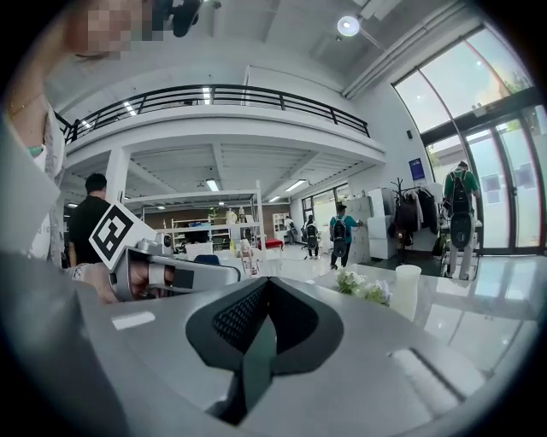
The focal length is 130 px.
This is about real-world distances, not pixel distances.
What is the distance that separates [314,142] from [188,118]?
1.978 metres

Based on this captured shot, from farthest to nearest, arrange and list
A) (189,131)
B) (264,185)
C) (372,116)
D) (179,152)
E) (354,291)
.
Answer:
(264,185)
(372,116)
(179,152)
(189,131)
(354,291)

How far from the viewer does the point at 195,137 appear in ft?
4.840

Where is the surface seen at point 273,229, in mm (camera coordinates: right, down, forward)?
(140, 658, 5766)

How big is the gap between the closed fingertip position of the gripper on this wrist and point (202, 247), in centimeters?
169.4

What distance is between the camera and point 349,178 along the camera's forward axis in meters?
3.766

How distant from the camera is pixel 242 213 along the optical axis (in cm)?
166.2

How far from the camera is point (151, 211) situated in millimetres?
4401

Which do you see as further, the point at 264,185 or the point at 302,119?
the point at 264,185

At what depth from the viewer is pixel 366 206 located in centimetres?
288.8

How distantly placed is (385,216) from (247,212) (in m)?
5.150

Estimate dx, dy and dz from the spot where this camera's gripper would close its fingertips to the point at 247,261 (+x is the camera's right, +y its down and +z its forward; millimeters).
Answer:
(-288, 542, 1457)

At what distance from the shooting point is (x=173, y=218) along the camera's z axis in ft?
15.395

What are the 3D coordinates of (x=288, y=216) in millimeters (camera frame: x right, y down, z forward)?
(842, 85, 6114)

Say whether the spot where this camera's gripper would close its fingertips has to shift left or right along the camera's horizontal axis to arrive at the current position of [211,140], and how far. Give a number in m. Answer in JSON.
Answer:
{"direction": "left", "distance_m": 0.842}

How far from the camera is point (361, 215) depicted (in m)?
3.031

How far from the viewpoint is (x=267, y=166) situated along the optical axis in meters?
3.284

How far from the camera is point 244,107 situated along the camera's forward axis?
152.3 cm

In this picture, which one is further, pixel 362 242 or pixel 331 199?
pixel 331 199

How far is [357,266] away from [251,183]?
13.421 ft

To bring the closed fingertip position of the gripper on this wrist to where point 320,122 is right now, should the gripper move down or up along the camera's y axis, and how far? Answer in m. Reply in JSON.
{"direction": "up", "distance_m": 1.664}

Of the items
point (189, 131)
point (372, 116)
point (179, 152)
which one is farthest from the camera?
point (372, 116)

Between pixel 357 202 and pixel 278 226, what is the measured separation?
339.5 cm

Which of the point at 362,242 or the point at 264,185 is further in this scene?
the point at 264,185

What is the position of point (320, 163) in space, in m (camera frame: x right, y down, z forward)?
(1.355, -1.409, 3.293)

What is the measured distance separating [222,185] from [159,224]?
3.543 metres

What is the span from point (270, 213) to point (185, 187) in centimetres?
358.6
